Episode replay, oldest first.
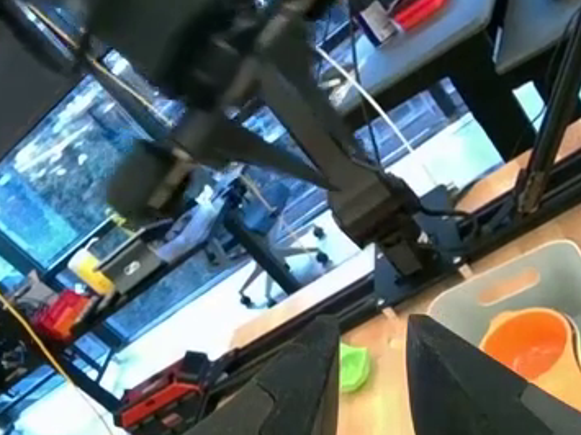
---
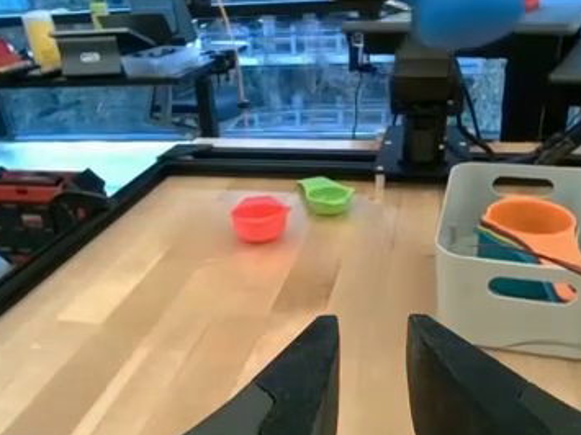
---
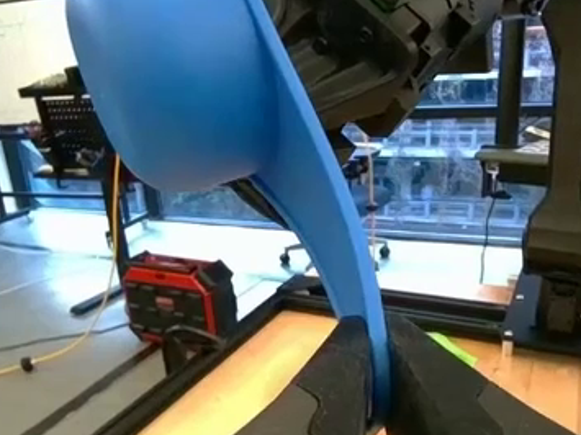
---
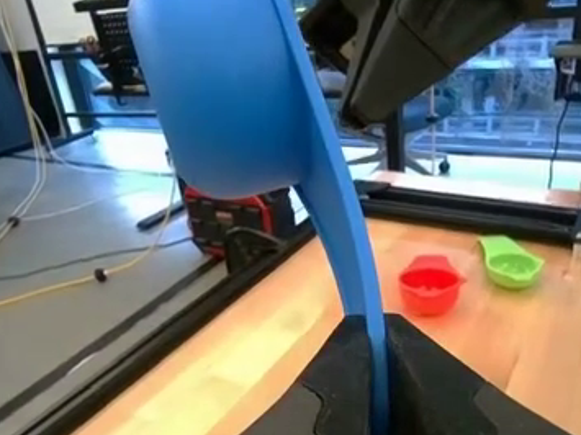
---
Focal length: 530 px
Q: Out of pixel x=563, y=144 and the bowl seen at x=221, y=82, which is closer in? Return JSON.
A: {"result": "bowl seen at x=221, y=82"}
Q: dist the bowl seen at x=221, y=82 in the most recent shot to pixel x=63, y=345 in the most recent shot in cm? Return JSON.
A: {"result_cm": 215}
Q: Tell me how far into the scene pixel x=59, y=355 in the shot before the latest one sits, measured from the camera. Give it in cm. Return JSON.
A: {"result_cm": 241}
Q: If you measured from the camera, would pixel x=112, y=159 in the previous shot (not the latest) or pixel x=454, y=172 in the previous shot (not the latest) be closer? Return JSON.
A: {"result": "pixel x=112, y=159 in the previous shot (not the latest)"}
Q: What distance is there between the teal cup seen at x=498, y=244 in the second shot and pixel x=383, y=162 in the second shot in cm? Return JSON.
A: {"result_cm": 29}
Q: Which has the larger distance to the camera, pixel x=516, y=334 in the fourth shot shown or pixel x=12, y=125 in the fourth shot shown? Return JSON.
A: {"result": "pixel x=12, y=125 in the fourth shot shown"}
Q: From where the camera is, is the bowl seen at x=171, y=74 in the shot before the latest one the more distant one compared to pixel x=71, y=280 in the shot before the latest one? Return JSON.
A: {"result": false}
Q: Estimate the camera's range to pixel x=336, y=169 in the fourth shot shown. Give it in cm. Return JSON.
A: {"result_cm": 11}
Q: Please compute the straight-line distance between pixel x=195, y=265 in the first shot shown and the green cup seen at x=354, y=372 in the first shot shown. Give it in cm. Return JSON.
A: {"result_cm": 326}
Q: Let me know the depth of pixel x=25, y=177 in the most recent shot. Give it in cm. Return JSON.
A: {"result_cm": 406}
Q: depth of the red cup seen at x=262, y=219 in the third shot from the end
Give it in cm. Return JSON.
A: {"result_cm": 56}
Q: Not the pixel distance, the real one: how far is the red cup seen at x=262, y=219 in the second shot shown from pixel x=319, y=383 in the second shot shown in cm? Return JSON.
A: {"result_cm": 49}
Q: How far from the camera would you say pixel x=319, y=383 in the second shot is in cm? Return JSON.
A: {"result_cm": 7}
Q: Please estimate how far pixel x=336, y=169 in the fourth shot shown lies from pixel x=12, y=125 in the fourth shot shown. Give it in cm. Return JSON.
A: {"result_cm": 491}
